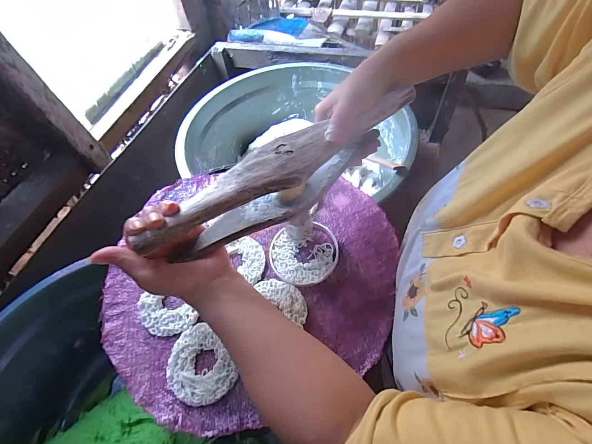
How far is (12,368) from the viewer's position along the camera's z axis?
1.314ft

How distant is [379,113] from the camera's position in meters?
0.325

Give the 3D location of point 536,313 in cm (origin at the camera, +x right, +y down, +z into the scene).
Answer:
(13.6, 5.2, 17.7)

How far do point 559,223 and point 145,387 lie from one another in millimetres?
384

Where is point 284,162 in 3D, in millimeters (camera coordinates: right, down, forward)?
(-10, -56, 294)

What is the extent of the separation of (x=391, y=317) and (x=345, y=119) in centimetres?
21.8

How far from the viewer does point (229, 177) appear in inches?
11.59

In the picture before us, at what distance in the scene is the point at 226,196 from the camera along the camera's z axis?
0.282 metres

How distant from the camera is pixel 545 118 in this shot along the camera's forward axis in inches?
9.16

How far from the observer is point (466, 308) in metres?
0.224

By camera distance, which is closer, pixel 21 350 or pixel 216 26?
pixel 21 350

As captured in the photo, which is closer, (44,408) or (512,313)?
(512,313)

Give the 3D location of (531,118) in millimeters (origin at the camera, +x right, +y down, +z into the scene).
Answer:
(184, -81, 245)

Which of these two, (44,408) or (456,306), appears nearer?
(456,306)

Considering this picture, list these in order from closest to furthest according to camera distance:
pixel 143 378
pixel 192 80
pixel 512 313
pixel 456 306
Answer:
pixel 512 313
pixel 456 306
pixel 143 378
pixel 192 80

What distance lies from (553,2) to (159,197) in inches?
19.39

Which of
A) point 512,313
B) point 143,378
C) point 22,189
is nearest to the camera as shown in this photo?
point 512,313

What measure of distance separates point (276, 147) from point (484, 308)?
8.67 inches

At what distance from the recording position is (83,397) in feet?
1.617

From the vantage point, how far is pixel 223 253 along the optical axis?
0.320 meters

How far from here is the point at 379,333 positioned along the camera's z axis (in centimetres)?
33.9

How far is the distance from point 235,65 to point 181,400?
2.292 ft

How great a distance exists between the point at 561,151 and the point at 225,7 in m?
0.896
